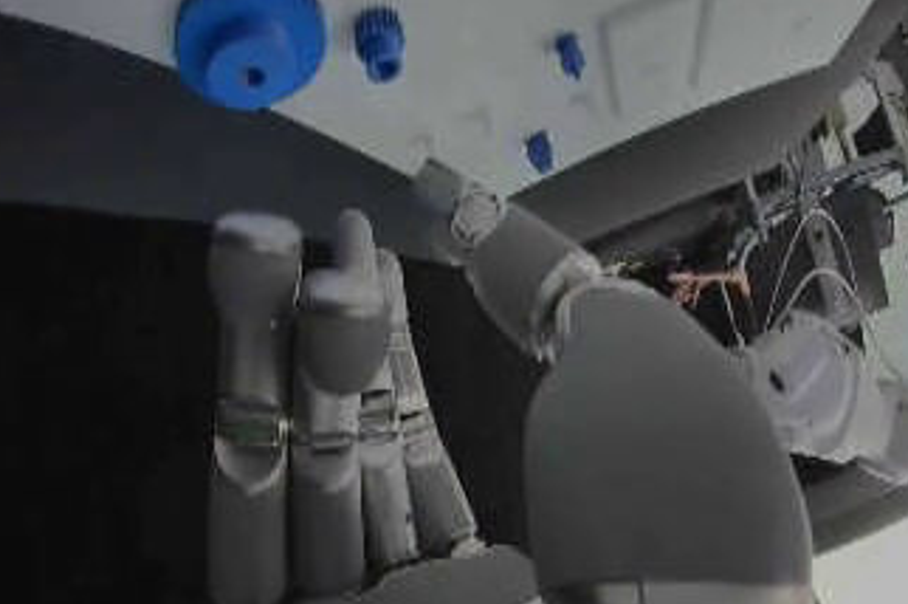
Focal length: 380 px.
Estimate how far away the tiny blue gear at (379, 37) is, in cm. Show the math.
Actual size ≈ 2.7 cm
Endpoints: (379, 7), (379, 83)
Size in pixels = 83 - 7 = 76 px
Depth = focal length * actual size / size in pixels = 380 * 2.7 / 76 = 13.5 cm
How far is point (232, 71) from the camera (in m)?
0.109
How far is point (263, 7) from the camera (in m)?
0.100
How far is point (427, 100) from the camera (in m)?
0.205
